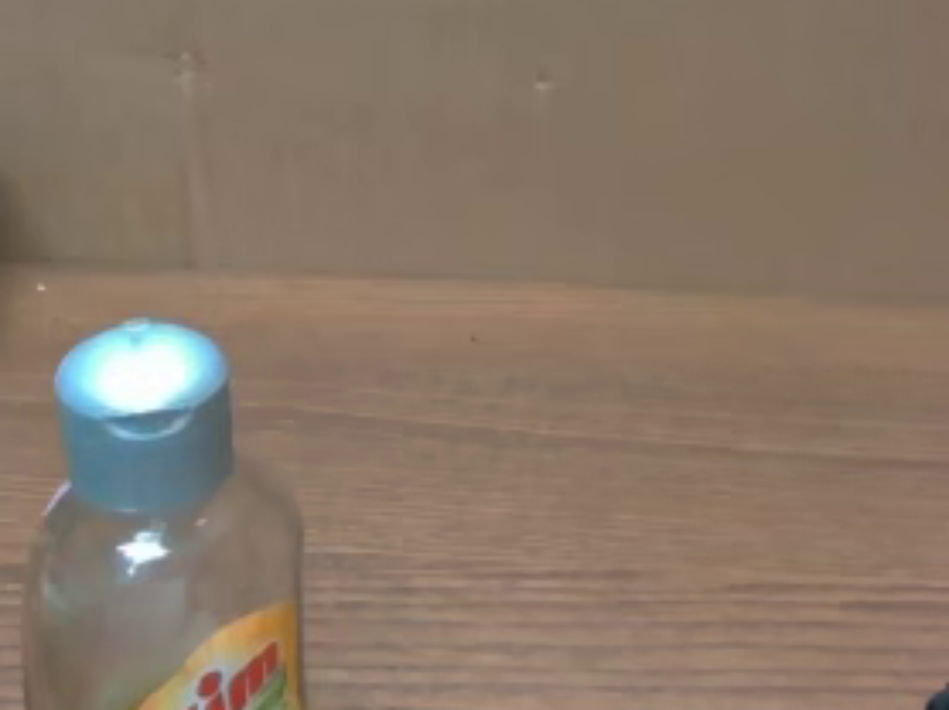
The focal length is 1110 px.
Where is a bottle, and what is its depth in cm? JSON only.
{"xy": [165, 643], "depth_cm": 20.6}
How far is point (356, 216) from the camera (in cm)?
62.4
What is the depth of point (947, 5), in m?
0.54
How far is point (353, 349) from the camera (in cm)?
55.6
